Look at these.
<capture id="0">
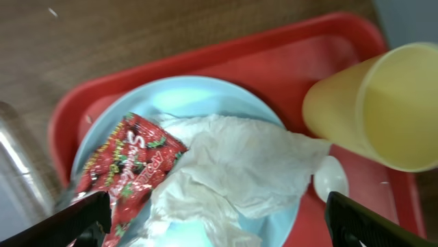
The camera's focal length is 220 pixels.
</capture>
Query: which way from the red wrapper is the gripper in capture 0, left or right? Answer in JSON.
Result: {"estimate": "right"}
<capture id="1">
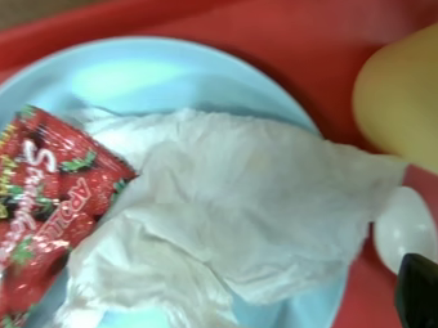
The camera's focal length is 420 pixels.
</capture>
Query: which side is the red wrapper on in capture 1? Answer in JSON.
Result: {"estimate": "left"}
